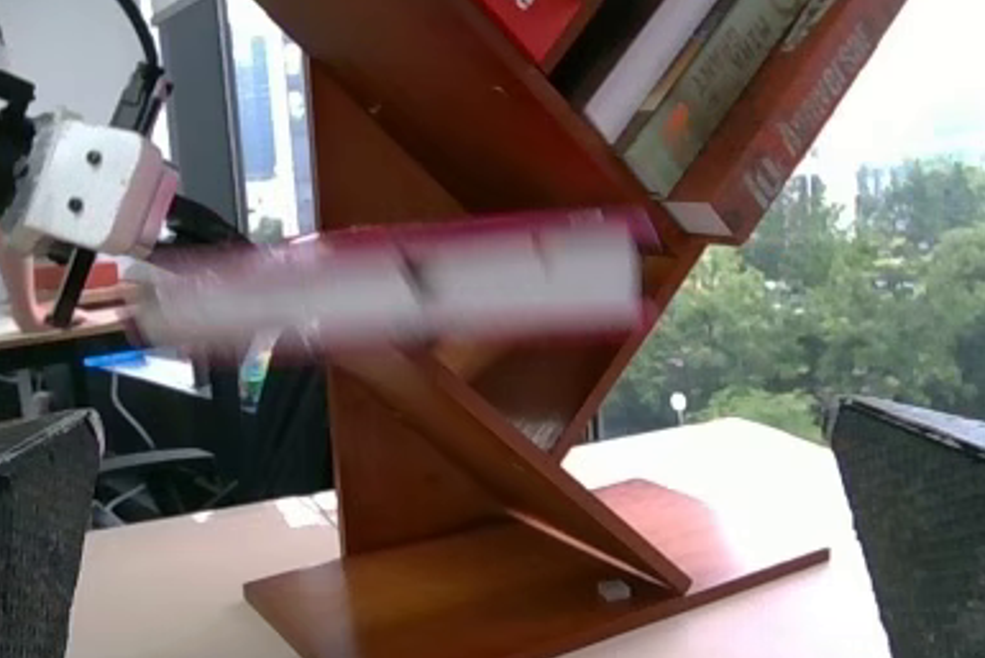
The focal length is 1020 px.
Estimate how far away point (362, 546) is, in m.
0.593
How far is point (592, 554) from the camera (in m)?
0.564
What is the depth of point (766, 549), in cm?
55.5
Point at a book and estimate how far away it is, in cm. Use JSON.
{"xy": [743, 170], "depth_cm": 47.1}
